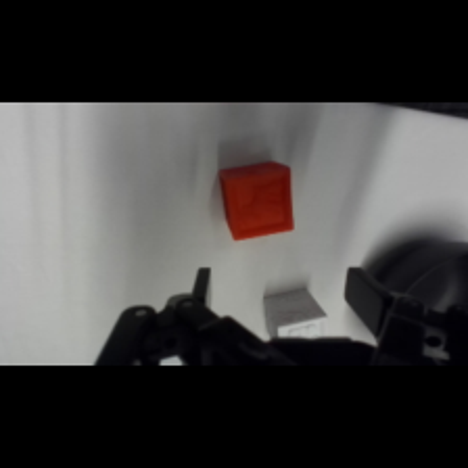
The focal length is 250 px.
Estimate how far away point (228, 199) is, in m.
0.207
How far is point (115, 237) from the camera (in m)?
0.254
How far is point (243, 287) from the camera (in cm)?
29.5
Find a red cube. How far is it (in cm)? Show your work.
Pixel: (258, 199)
Edges: (224, 206), (290, 195)
Apparent span = √((290 - 224)² + (206 - 195)²) = 67 px
Real span ≈ 5.6 cm
Depth = focal length × real span / apparent span = 250 × 5.6 / 67 = 20.9 cm
